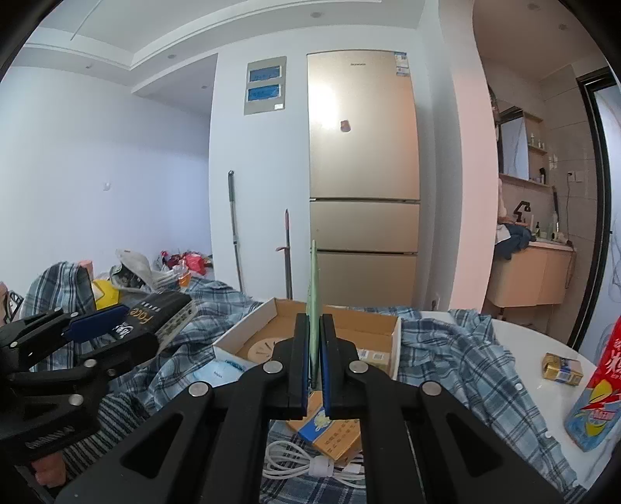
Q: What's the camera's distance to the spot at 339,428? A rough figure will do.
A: The depth is 0.17 meters.
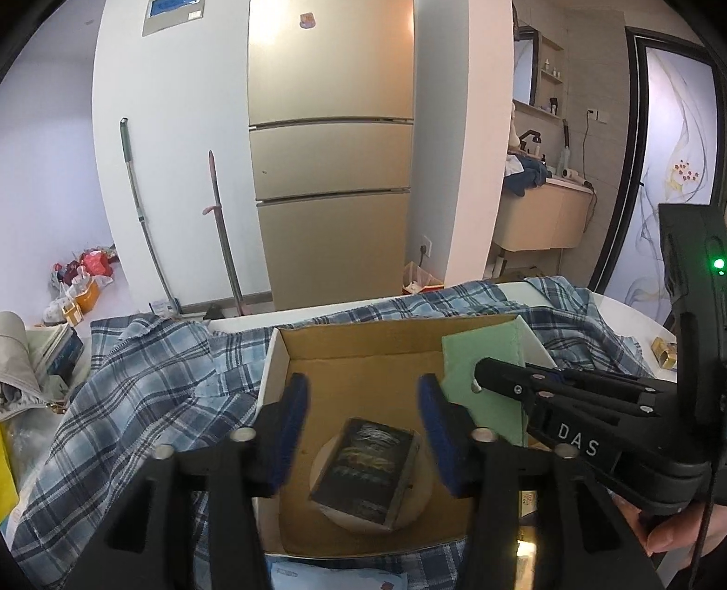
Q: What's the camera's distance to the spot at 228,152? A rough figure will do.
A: The depth is 1.12 meters.
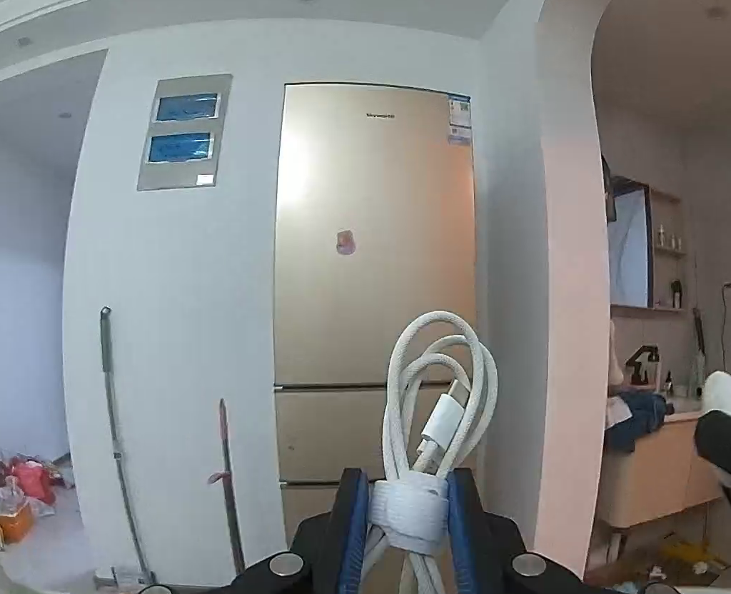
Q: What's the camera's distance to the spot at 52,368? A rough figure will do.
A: The depth is 2.78 meters.
